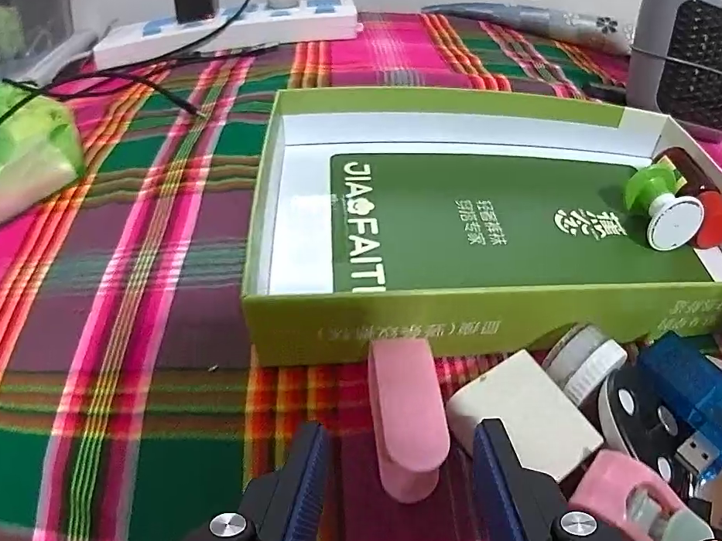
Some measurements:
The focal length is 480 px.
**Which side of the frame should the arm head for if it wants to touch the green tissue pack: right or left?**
left

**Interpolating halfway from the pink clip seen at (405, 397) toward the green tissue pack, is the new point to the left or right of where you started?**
left

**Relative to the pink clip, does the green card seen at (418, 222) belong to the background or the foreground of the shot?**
the background

